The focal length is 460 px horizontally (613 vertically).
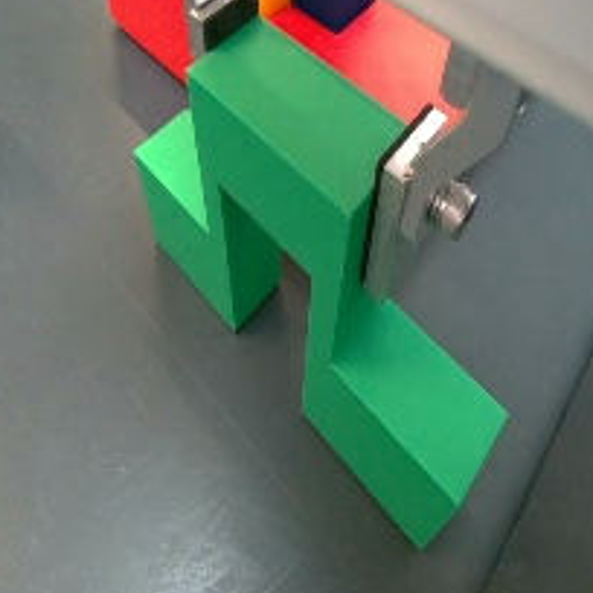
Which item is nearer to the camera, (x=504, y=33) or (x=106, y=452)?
(x=504, y=33)

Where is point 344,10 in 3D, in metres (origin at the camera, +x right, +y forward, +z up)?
(0.023, 0.213, 0.101)

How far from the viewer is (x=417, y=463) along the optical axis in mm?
144

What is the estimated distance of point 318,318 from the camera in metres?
0.15

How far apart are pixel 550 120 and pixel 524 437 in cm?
16.4

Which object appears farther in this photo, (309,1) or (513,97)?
(309,1)

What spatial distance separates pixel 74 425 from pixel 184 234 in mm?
77

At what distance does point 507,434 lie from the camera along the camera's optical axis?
195 millimetres

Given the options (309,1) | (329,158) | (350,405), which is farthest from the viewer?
(309,1)

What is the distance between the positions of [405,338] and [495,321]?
8.0 cm

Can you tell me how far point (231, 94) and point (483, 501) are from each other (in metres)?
0.15

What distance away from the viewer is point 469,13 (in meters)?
0.07

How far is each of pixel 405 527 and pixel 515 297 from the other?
0.11 metres

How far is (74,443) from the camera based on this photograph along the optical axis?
18.4 cm

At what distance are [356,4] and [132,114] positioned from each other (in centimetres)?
13.9

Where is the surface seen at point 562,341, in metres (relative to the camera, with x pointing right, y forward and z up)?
(0.124, 0.215, -0.016)

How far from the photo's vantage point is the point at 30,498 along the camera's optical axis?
0.17 metres

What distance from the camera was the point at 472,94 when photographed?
0.09m

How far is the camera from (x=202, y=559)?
0.551 ft

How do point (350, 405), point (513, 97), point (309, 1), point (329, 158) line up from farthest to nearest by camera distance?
point (309, 1), point (350, 405), point (329, 158), point (513, 97)

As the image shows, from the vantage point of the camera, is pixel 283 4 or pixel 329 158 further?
pixel 283 4

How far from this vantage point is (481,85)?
0.09 metres

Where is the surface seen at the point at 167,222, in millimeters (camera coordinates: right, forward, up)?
(-61, 209, 26)
